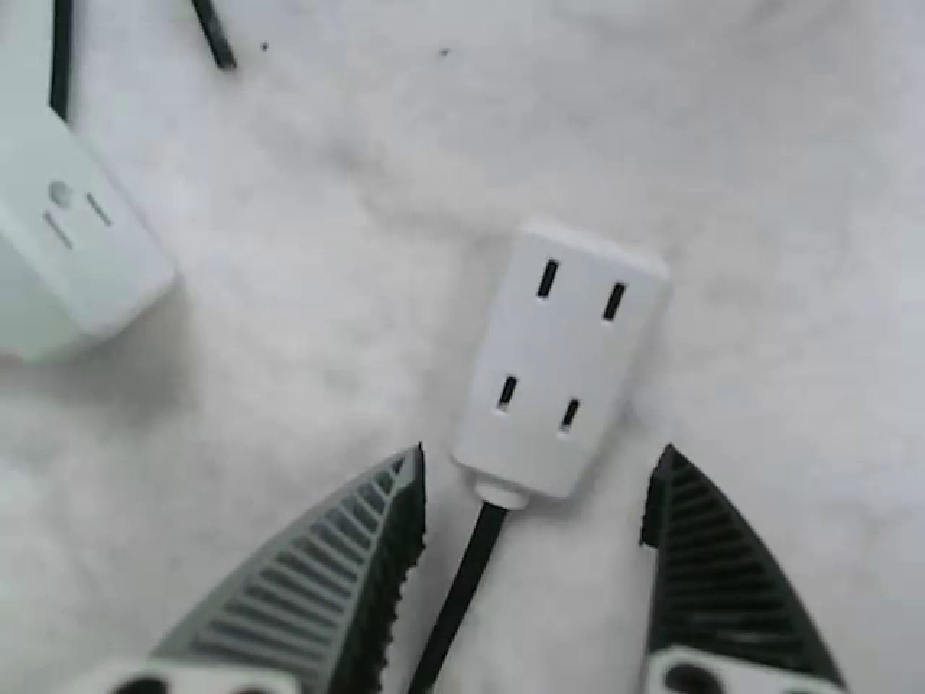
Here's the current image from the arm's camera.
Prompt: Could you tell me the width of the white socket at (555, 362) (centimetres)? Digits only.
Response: 2.8

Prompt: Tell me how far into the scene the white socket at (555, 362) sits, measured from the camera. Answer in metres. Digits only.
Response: 0.120

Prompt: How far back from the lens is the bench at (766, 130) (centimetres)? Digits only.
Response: 12.4

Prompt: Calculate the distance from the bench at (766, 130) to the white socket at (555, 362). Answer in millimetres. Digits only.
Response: 59

